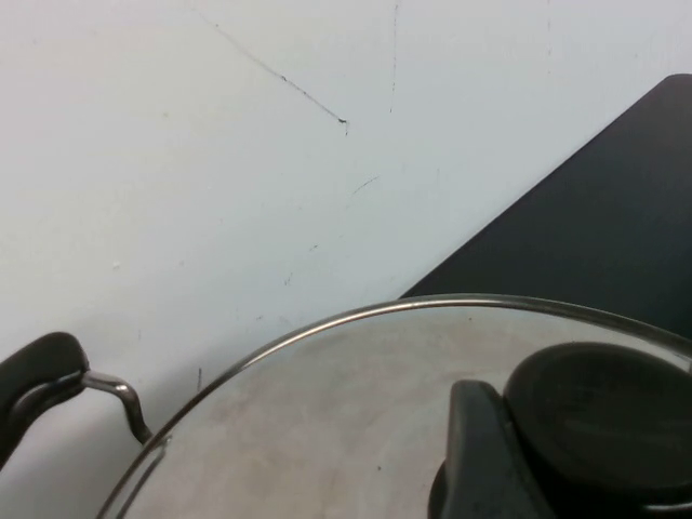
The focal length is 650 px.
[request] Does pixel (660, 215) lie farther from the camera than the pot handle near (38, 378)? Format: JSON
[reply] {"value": true}
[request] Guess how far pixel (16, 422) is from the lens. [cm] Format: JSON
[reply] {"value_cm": 19.5}
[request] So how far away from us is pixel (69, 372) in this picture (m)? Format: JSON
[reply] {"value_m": 0.209}
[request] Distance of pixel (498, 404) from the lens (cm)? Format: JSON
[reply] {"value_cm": 10.0}
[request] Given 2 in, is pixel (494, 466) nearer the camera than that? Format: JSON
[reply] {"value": false}
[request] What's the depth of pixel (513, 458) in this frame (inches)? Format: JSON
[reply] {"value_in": 3.3}
